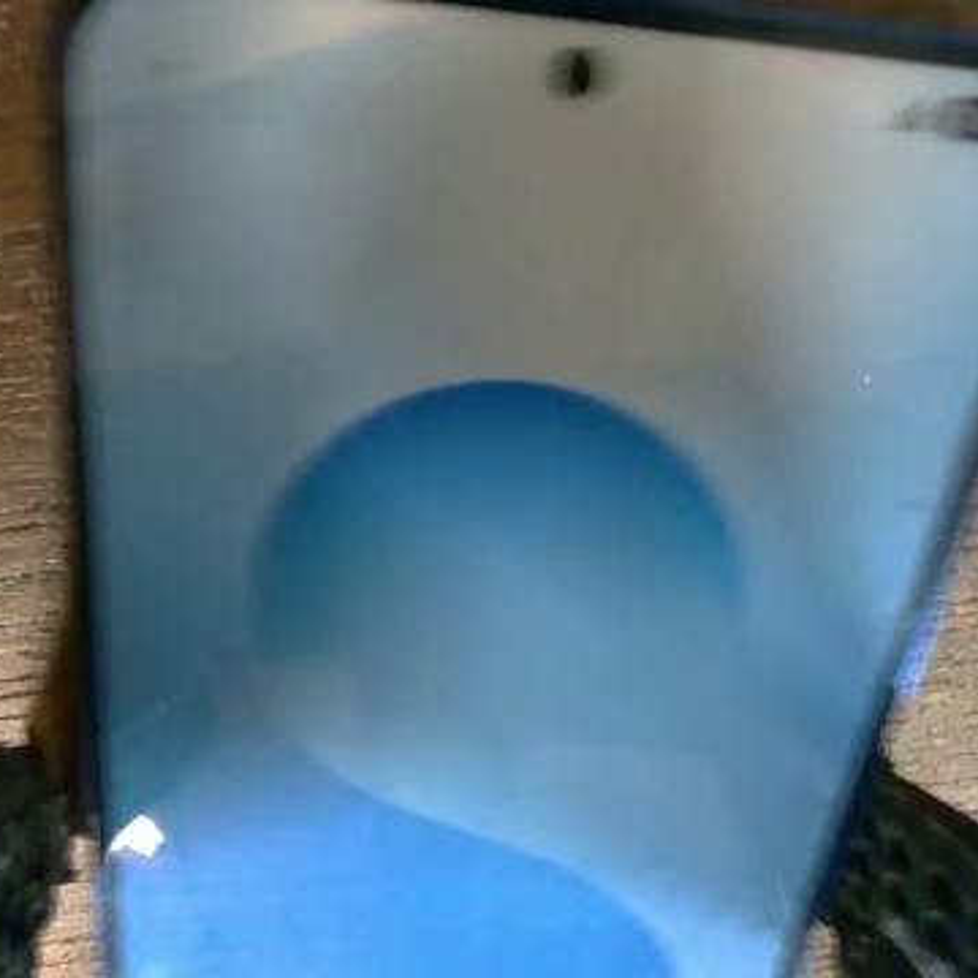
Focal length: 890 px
* **the phone at <558, 273> sideways distance from gripper:** 0.9 cm to the right
* **Image up/down needed from the gripper's centerline for the phone at <558, 273>:** Up
